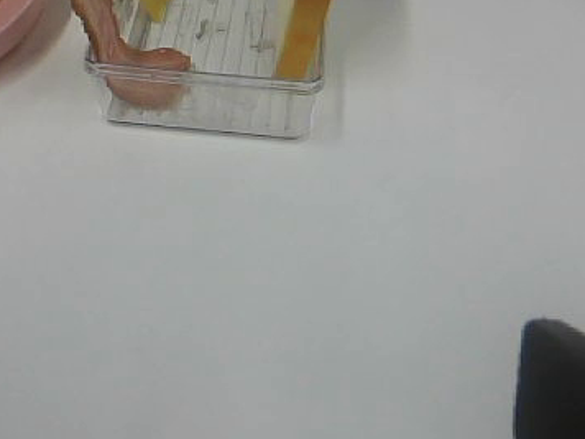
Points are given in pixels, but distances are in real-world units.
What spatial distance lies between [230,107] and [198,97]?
0.02 meters

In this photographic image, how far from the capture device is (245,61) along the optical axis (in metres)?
0.52

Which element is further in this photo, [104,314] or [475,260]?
[475,260]

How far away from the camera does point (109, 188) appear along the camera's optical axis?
0.45 meters

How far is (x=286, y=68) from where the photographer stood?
1.583 ft

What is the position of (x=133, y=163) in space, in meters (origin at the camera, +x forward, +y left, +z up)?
(0.458, 0.090, 0.032)

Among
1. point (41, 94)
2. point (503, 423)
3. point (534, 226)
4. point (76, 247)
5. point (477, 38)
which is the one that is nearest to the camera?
point (503, 423)

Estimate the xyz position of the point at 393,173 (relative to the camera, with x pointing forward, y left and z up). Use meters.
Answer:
(0.468, -0.056, 0.026)

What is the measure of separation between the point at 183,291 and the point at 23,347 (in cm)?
8.1

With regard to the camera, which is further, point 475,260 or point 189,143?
point 189,143

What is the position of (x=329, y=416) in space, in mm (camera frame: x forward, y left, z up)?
(376, -16, -88)

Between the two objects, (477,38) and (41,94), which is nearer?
(41,94)

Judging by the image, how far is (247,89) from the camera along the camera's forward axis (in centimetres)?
44.9

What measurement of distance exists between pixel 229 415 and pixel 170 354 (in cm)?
4.1

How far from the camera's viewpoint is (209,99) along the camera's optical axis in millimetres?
457

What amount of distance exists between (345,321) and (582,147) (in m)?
0.19

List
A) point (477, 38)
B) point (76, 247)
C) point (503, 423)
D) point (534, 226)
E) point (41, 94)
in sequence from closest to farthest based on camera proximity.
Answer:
point (503, 423)
point (76, 247)
point (534, 226)
point (41, 94)
point (477, 38)

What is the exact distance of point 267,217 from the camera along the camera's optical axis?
442mm

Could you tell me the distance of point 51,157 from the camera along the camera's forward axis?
0.46 meters

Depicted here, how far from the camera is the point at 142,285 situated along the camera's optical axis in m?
0.41

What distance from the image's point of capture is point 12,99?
1.578 feet

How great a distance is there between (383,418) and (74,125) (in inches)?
9.44

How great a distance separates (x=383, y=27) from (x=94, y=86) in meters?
0.20
